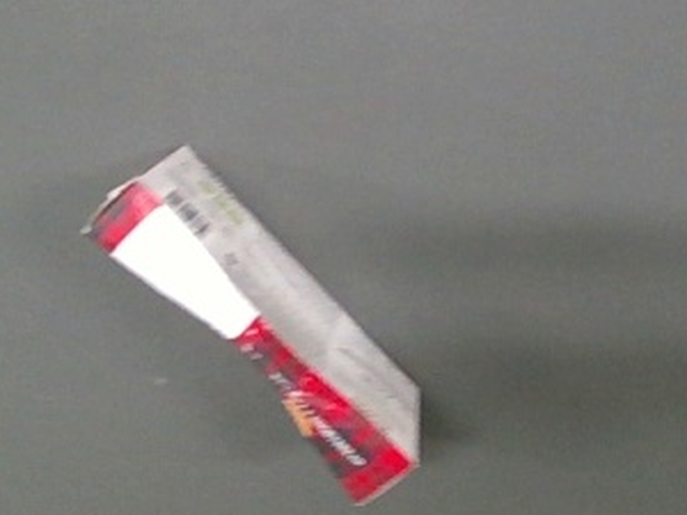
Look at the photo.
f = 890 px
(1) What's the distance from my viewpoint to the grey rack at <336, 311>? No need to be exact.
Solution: I can't see the grey rack here.
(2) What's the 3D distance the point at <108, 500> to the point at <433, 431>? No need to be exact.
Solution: Looks like 23 cm.
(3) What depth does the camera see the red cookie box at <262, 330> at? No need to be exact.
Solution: Somewhere near 46 cm.
